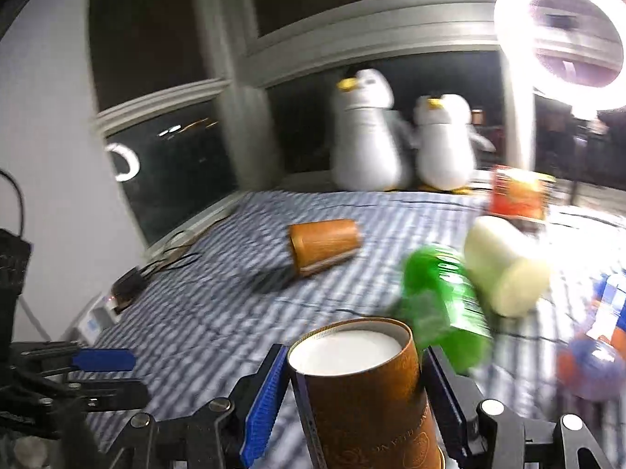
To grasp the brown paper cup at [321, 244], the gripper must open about 59 millimeters.
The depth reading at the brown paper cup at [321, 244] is 351 millimeters.
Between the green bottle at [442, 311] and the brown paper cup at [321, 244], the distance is 191 millimeters.
